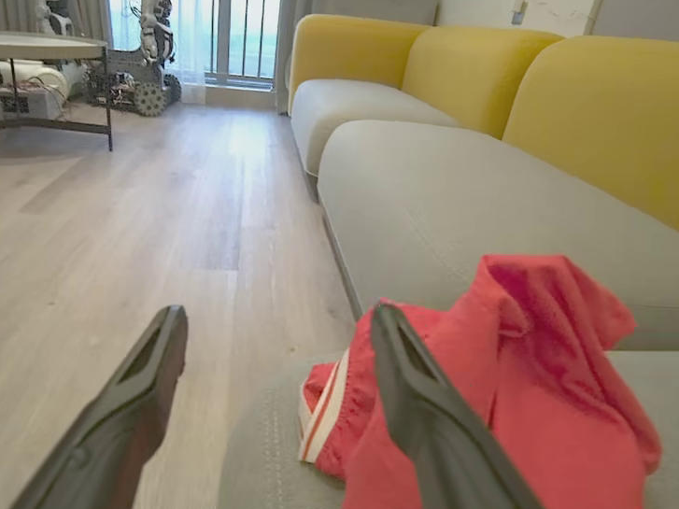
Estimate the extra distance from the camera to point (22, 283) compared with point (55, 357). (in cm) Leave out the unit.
19.3

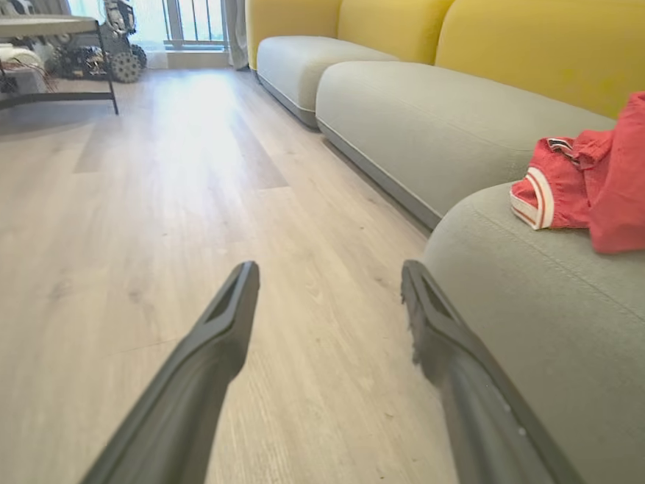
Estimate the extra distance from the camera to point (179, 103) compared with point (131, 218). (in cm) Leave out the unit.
108.7

